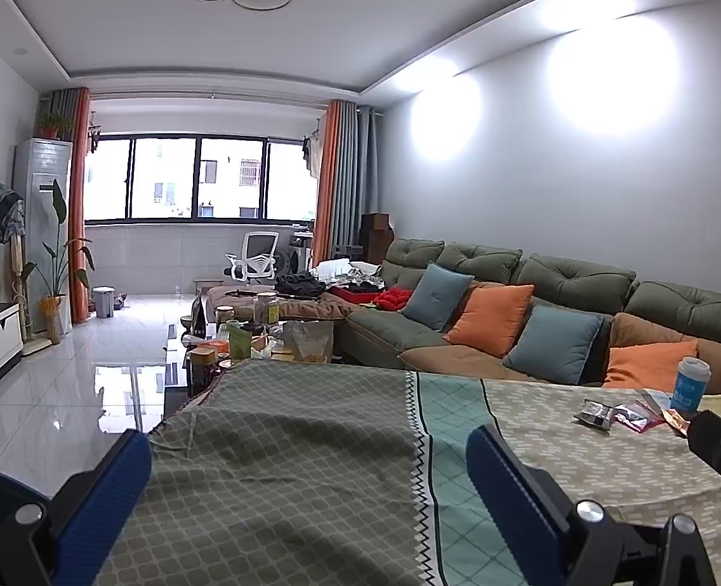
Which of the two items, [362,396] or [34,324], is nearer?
[362,396]

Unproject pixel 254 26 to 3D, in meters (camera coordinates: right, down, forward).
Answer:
(-0.701, -1.970, 2.301)

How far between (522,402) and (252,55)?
132.52 inches

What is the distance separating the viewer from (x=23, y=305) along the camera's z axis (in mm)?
2108

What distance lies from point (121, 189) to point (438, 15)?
3.956 meters

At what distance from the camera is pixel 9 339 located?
5.721 ft

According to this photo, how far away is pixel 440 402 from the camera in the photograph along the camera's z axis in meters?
0.419

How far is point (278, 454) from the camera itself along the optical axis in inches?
11.09

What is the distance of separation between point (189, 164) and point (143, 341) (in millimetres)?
2665

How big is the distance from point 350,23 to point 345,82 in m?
1.136

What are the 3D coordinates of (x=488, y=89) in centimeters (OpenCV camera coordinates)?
(101.4, -155.7, 259.3)

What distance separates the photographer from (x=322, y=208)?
3.875 m

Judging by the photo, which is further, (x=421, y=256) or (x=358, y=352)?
(x=421, y=256)

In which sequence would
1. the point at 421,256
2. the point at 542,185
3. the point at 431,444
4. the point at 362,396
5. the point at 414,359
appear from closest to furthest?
the point at 431,444 < the point at 362,396 < the point at 414,359 < the point at 542,185 < the point at 421,256

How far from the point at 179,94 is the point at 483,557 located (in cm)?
416.7

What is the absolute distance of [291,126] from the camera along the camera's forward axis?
4565mm

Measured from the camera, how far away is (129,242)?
13.182ft

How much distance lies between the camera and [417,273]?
9.336 ft

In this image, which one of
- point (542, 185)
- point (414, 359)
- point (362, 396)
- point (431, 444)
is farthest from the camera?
point (542, 185)

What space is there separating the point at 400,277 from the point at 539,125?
5.065 feet

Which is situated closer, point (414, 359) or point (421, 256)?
point (414, 359)

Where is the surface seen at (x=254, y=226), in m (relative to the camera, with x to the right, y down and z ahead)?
(-1.288, -0.835, 4.655)

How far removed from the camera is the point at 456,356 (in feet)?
5.722
